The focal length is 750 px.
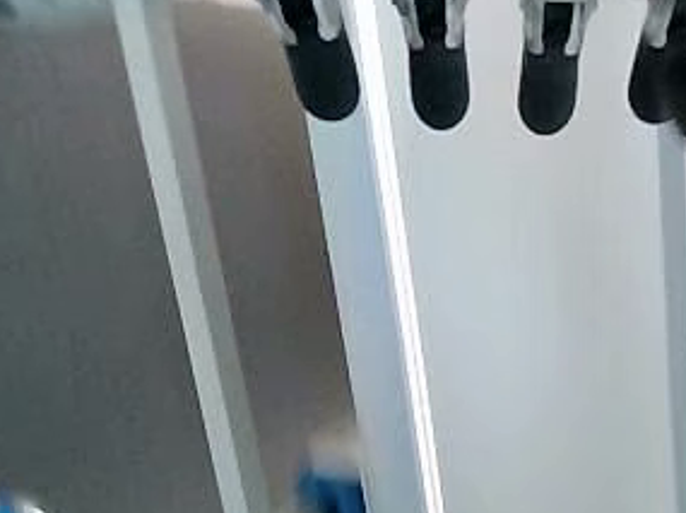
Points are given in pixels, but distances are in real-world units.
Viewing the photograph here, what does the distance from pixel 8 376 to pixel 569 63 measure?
1.996 ft

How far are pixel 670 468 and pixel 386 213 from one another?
0.152 meters

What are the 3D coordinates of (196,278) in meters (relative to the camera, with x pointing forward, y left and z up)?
(0.614, 0.108, -0.019)

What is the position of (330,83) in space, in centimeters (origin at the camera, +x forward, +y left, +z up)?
(17.3, 0.2, 3.7)

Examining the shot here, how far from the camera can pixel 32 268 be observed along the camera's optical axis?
68.3cm

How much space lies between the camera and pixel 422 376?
12.66 inches

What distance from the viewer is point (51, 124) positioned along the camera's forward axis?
70.7 cm

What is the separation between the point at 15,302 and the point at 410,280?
1.482ft

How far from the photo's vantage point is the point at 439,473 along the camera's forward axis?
32.2cm

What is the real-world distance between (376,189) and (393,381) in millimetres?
85

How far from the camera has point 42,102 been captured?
70.3cm

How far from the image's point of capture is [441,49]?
0.165 m

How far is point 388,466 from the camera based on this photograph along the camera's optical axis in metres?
0.353

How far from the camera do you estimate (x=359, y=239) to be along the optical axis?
33.8 cm

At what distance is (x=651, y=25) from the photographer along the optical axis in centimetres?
13.4

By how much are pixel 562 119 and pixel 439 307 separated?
0.150 m

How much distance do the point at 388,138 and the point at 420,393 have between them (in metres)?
0.107

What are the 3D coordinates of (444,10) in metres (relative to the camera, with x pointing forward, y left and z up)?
(0.158, -0.021, 0.048)
